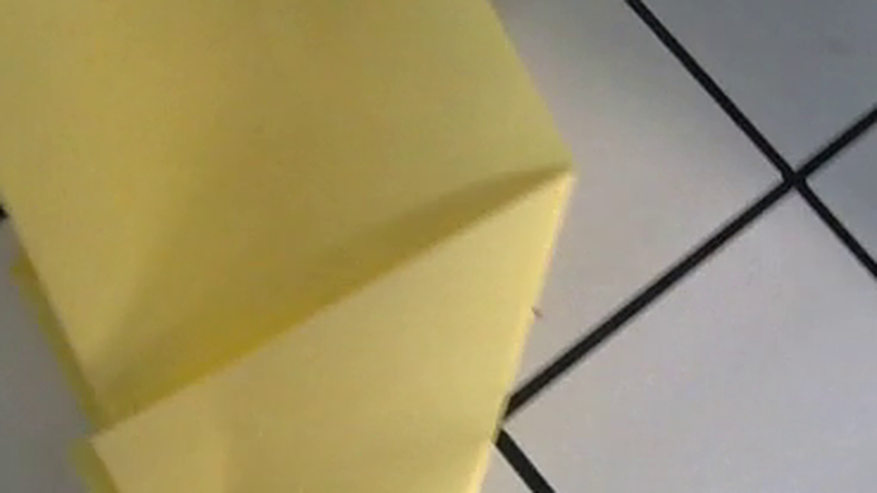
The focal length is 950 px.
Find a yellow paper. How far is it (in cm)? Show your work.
Pixel: (277, 163)
Edge pixels: (93, 439), (560, 207)
Apparent size = √((560 - 93)² + (439 - 207)²) = 521 px
True size ≈ 9.5 cm
Depth = focal length · true size / apparent size = 950 · 9.5 / 521 = 17.3 cm
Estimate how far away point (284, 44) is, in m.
0.174
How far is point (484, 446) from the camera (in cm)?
17.1
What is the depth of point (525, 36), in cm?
23.3
